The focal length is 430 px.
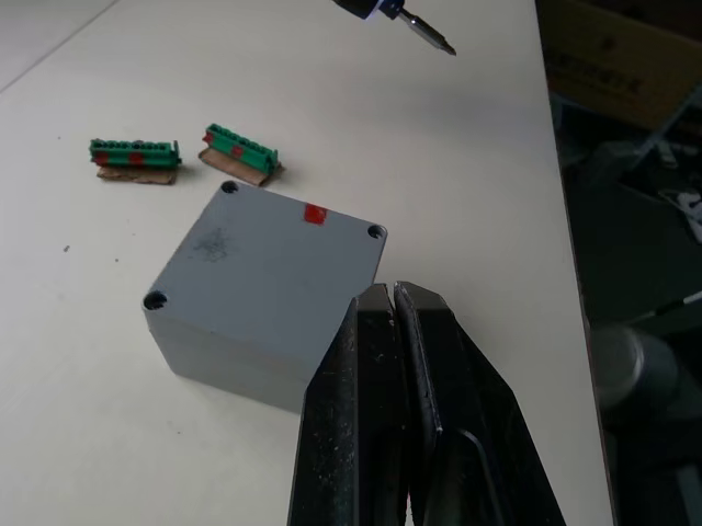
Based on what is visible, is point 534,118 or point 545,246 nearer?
point 545,246

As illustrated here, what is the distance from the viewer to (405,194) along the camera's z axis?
0.29m

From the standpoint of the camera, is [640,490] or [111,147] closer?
[111,147]

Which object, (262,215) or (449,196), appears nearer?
(262,215)

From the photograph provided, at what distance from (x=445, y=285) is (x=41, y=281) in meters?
0.21

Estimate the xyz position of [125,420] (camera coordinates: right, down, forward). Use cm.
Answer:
(-9.5, 6.6, 17.9)

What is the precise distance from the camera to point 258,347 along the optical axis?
0.479ft

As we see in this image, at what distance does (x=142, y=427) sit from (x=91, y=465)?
0.070 feet

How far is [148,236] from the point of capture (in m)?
0.23

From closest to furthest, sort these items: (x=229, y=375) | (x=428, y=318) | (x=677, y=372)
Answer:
1. (x=428, y=318)
2. (x=229, y=375)
3. (x=677, y=372)

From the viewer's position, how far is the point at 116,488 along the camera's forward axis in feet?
0.54

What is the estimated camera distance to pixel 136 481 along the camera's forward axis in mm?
167

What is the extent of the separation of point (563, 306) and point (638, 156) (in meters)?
1.33

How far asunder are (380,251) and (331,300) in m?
0.03

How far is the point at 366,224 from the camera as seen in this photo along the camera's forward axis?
185mm

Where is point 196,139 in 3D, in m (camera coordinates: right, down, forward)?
(-0.102, -0.081, 0.284)

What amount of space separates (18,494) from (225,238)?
0.12m

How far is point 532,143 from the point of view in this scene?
34.5 cm

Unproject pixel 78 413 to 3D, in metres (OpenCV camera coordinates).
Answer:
(-0.114, 0.063, 0.177)

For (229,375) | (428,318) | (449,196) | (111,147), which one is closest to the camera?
(428,318)

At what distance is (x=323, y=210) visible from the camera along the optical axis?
187 millimetres

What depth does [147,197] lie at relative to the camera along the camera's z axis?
0.818 feet

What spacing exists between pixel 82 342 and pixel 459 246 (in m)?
0.21
